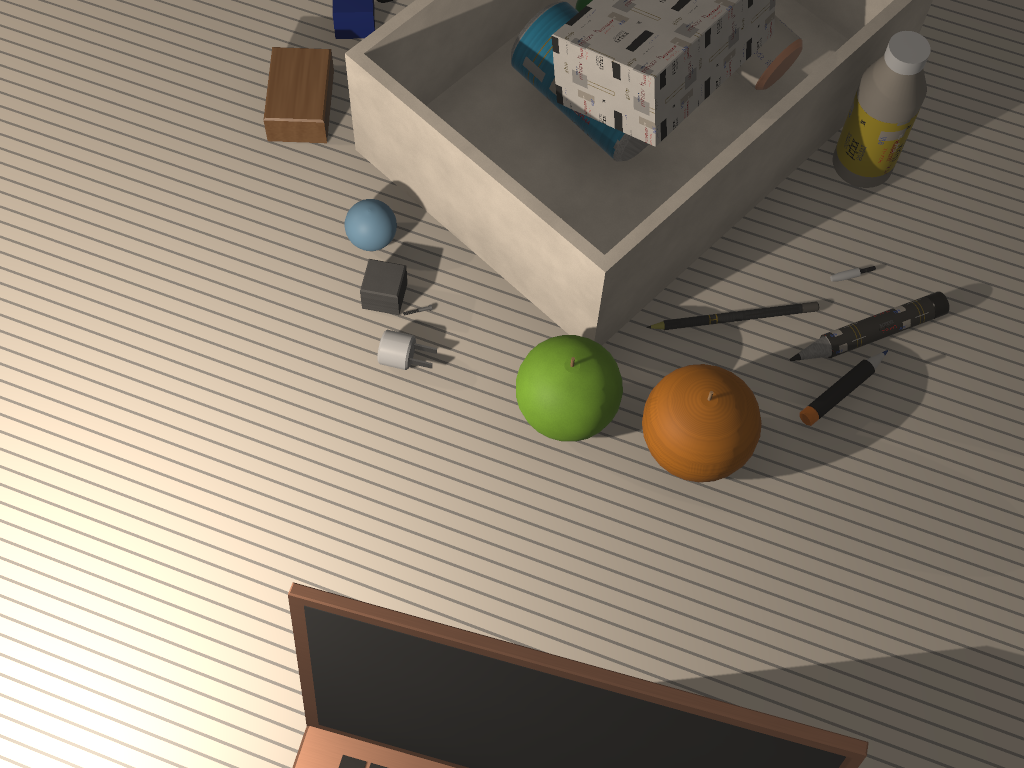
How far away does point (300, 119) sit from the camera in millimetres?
1179

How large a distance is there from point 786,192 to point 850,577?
32.2cm

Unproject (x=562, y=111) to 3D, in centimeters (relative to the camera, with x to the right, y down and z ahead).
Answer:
(4.0, -21.3, 117.7)

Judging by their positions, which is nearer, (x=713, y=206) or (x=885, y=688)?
(x=885, y=688)

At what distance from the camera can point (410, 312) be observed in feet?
3.724

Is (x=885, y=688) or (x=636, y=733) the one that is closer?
(x=636, y=733)

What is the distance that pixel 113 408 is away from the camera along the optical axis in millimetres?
1096

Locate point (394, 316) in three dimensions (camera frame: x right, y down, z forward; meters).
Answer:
(-0.089, -0.051, 1.137)

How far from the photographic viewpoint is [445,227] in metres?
1.173

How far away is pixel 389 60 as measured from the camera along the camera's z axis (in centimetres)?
113.1

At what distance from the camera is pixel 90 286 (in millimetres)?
1141

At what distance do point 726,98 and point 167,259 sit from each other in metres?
0.468

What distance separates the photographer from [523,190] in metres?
1.047

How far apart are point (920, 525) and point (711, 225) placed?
0.882 feet

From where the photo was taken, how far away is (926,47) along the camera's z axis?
108.4cm

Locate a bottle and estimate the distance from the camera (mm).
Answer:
(883, 112), 1116 mm

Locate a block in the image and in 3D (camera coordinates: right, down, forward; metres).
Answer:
(383, 286), at (-0.095, -0.072, 1.115)

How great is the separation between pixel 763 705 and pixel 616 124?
431 mm

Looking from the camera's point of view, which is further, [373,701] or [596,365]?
[596,365]
